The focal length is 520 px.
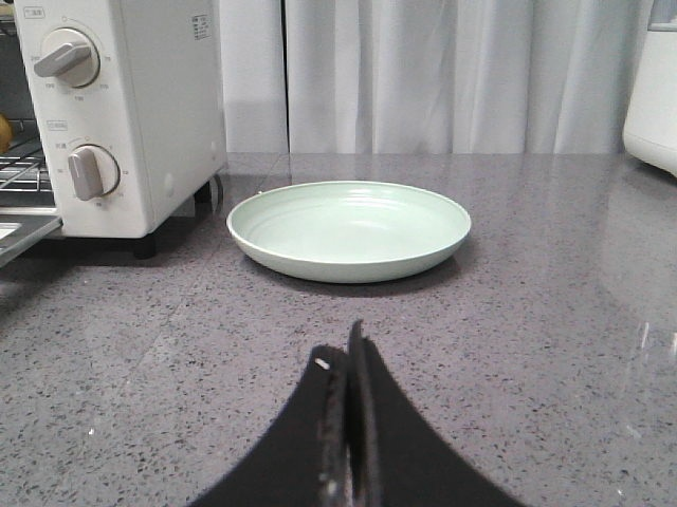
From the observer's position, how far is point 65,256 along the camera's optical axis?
42.1 centimetres

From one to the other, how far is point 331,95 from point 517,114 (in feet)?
0.85

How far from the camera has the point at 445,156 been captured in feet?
2.43

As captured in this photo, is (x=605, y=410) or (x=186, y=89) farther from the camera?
(x=186, y=89)

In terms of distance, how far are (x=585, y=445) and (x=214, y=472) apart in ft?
0.53

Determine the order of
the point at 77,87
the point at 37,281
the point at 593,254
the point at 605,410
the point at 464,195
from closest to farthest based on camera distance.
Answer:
the point at 605,410
the point at 77,87
the point at 37,281
the point at 593,254
the point at 464,195

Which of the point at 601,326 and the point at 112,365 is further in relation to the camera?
the point at 601,326

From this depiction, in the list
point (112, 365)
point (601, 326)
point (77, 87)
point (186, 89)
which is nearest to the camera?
point (112, 365)

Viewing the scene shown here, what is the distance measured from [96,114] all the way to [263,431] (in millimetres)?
241

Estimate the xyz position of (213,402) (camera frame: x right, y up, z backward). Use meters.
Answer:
(-0.060, -0.080, -0.257)

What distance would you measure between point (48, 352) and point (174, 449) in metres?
0.12

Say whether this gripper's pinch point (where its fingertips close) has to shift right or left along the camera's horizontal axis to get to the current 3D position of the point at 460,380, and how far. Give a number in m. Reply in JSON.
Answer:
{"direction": "right", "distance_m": 0.062}

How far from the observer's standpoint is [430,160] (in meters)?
0.73

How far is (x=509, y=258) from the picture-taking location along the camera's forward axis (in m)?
0.41

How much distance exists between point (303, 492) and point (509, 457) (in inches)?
7.41

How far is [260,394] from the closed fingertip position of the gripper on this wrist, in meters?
0.16

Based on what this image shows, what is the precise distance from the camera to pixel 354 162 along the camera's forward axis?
0.72 metres

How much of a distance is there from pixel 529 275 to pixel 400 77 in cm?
41.6

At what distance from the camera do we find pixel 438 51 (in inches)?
27.69

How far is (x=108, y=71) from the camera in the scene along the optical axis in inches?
13.37

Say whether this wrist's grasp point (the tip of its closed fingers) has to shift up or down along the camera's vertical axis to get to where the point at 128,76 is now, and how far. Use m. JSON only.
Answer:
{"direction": "up", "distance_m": 0.141}

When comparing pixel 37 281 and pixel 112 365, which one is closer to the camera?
pixel 112 365

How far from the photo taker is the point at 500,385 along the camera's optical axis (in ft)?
0.88

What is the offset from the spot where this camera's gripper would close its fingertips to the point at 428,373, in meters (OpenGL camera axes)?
(0.047, -0.038, -0.161)

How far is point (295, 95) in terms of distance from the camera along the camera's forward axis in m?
0.73

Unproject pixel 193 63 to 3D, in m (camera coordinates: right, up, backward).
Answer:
(-0.127, 0.158, -0.466)

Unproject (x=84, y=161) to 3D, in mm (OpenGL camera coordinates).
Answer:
(-167, 53, -350)
